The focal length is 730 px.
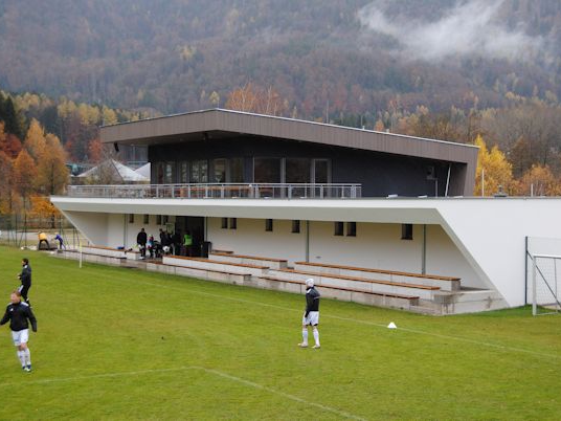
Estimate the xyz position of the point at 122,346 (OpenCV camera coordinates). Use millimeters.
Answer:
(-3884, 3342, 18023)

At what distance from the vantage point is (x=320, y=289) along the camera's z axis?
2791 cm

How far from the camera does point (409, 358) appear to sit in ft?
54.2

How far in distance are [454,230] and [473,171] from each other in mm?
14692

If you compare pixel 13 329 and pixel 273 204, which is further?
pixel 273 204

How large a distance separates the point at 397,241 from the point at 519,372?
14.2m

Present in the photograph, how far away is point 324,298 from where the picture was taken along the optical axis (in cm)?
2730

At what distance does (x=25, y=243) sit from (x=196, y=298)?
1292 inches

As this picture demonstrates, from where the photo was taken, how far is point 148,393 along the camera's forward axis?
1365 centimetres

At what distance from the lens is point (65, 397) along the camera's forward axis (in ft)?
43.9

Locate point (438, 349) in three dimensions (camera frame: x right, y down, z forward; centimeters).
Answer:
(379, 334, 1756)

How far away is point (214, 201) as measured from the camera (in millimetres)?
34612

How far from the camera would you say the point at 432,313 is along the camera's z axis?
2378 cm

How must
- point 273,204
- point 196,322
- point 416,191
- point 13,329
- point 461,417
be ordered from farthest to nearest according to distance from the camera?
point 416,191
point 273,204
point 196,322
point 13,329
point 461,417

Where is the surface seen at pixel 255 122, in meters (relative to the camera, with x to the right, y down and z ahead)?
(-1.14, -4.10, 33.85)

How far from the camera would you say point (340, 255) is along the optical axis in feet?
104

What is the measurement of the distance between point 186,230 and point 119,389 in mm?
27243

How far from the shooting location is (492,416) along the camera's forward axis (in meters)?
12.1

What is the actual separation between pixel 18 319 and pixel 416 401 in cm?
825

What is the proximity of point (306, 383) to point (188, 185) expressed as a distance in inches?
920

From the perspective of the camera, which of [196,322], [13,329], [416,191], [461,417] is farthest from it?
[416,191]

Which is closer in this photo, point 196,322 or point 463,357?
point 463,357
